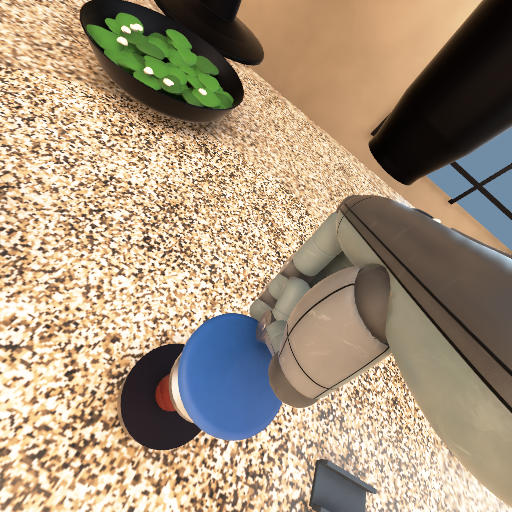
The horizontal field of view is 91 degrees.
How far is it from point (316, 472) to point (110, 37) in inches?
32.36

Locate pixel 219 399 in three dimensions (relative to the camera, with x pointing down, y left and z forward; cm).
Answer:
(7.5, 1.9, 13.2)

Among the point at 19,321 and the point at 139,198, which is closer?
the point at 19,321

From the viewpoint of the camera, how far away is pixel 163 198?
0.449 m

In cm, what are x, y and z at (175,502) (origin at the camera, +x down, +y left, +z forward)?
(26.0, 8.5, 26.6)

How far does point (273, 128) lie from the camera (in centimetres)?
77.8

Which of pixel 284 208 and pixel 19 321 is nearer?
pixel 19 321

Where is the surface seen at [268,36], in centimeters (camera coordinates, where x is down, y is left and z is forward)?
(-134.9, -7.7, 154.7)

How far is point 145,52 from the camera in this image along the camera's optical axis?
520 mm

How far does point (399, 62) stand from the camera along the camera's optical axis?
141.4cm

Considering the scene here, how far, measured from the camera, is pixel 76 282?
0.320m

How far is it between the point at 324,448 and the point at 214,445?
172 mm

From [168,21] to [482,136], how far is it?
1.048 m

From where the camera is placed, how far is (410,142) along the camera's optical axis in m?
0.968

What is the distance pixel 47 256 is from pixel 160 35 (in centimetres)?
62.1

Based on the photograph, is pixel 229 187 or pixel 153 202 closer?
pixel 153 202

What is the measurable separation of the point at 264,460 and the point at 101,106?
651mm

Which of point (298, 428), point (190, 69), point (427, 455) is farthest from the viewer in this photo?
point (190, 69)

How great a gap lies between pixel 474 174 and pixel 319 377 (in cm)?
214.6

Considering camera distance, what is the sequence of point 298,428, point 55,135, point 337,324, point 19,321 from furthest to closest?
point 55,135 → point 298,428 → point 19,321 → point 337,324

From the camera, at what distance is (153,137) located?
511mm

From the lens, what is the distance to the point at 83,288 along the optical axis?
1.052 feet

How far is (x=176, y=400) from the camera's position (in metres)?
0.164
